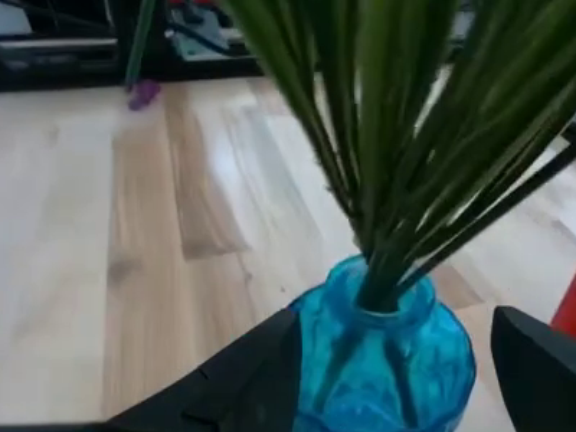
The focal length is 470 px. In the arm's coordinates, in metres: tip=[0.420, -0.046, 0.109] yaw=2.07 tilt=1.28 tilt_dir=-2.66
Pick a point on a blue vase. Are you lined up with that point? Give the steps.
Blue vase: pixel (379, 412)
Where the gripper would land if lowered vertically: (400, 330)
Offset right in the image ≈ -0.004 m
Offset up in the image ≈ -0.007 m
Image right, in the arm's axes = (cos(yaw), sin(yaw)) = (cos(2.07), sin(2.07)) = (-0.479, 0.878)
Image up, in the arm's axes = (-sin(yaw), cos(yaw)) = (-0.878, -0.479)
Move = offset right × image right + offset up × image up = -0.004 × (-0.479, 0.878) + (-0.007) × (-0.878, -0.479) = (0.008, 0.000) m
Goal = tip + move = (0.420, -0.046) + (0.008, 0.000) = (0.428, -0.046) m
Length of the move = √(0.008² + 0.000²) = 0.008 m
Lined up (within 0.02 m)? 0.008 < 0.02, so yes
